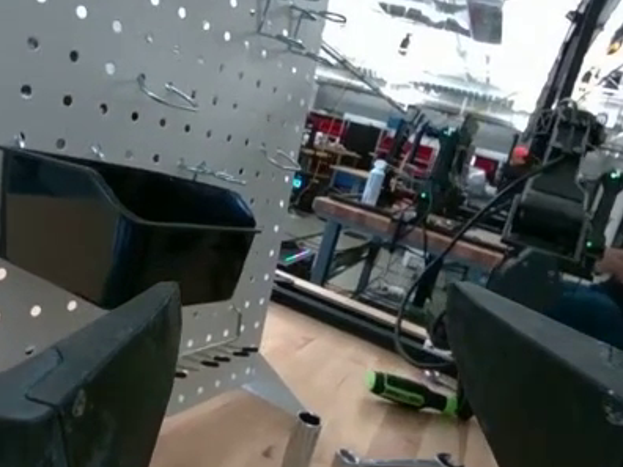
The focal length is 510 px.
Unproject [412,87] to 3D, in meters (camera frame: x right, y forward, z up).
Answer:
(0.974, 4.972, 1.420)

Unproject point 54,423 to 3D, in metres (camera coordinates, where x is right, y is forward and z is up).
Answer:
(-0.029, 0.056, -0.021)

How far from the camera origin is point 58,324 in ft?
1.009

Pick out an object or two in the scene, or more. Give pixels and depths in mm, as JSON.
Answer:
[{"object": "peg board", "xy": [129, 104], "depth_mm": 323}]

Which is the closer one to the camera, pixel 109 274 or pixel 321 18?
pixel 109 274

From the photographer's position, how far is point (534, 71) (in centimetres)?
474.0

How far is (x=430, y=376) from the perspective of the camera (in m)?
0.716

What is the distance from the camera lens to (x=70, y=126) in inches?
11.39

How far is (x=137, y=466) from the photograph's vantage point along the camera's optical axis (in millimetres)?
83

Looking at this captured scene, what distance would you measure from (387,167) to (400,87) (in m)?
2.846

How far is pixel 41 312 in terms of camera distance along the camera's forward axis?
11.67 inches

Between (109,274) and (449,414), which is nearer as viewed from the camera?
(109,274)

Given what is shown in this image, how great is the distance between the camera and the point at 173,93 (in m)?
0.353

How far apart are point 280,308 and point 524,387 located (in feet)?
2.431

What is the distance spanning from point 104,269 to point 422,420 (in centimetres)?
47.6

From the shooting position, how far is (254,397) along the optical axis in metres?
0.522

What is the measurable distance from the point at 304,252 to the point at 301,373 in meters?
1.883
